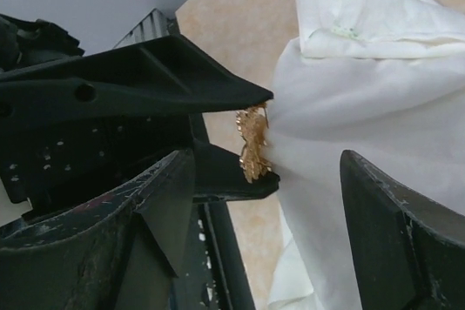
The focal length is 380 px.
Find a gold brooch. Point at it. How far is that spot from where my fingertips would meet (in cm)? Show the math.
Where the fingertips would meet: at (264, 158), depth ≈ 14.9 cm
Gold brooch: at (252, 121), depth ≈ 16.9 cm
Forward = object depth - fingertip depth = 16.9 - 14.9 = 2.0 cm
Right of the fingertips ≈ -0.6 cm
Down from the fingertips ≈ -1.4 cm
Total distance = √(forward² + right² + down²) = √(2.0² + (-0.6)² + (-1.4)²) = 2.5 cm
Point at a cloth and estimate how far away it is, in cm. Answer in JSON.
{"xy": [400, 85], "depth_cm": 31.8}
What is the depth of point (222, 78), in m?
0.183
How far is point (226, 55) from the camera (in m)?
0.561
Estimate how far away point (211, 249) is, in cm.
42.1
